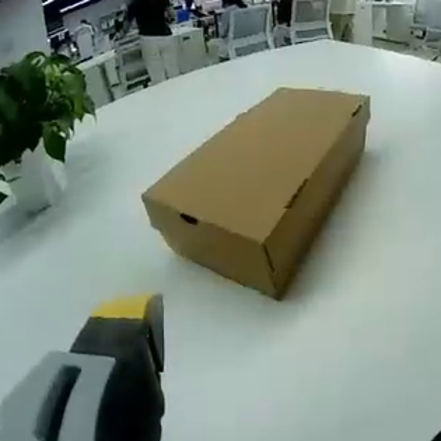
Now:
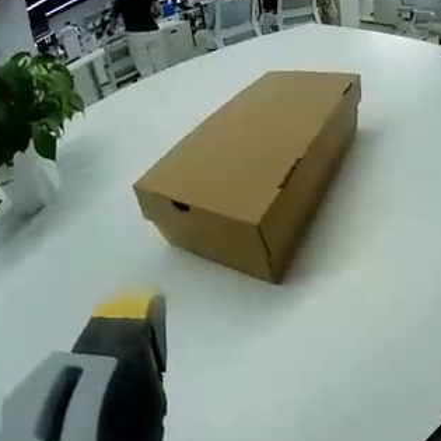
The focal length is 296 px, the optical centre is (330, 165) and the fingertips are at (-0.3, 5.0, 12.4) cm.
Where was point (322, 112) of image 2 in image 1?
[331, 133]
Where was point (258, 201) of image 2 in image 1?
[265, 219]
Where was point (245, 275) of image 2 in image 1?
[249, 288]
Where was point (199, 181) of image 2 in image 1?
[208, 194]
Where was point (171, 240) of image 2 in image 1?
[176, 249]
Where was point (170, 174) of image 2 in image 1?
[179, 185]
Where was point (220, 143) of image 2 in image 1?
[230, 159]
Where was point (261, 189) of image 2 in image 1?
[268, 207]
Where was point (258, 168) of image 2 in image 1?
[266, 186]
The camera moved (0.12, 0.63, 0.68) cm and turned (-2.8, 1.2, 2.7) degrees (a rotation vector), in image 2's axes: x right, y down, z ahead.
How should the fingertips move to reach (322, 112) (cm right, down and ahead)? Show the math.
Match in image 1: (331, 133)
Lens distortion: small
With the camera's turn undone = (331, 133) rotated by (2.8, -1.2, -2.7) degrees = (323, 118)
Disparity in y = 118 - 112 = 6 px, too small to triangulate
Depth by eye ≈ 32.9 cm
Right of the camera = (x - centre x) * depth / focal length = (322 - 330) * 32.9 / 296 = -0.9 cm
Down from the camera = (y - centre y) * depth / focal length = (112 - 165) * 32.9 / 296 = -5.9 cm
From the fingertips = (right, down, depth) - fingertips = (-0.9, -5.9, 32.9) - (-0.3, 5.0, 12.4) = (-0.6, -10.9, 20.5) cm
If I closed now, would that point be between the fingertips? no
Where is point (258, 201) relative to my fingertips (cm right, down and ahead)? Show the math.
Match in image 1: (265, 219)
Lens distortion: small
With the camera's turn undone = (265, 219) rotated by (2.8, -1.2, -2.7) degrees = (261, 208)
Disparity in y = 208 - 201 = 7 px, too small to triangulate
Depth by eye ≈ 22.1 cm
Right of the camera = (x - centre x) * depth / focal length = (258 - 330) * 22.1 / 296 = -5.4 cm
Down from the camera = (y - centre y) * depth / focal length = (201 - 165) * 22.1 / 296 = 2.7 cm
From the fingertips = (right, down, depth) - fingertips = (-5.4, 2.7, 22.1) - (-0.3, 5.0, 12.4) = (-5.1, -2.3, 9.7) cm
If I closed now, would that point be between the fingertips? no
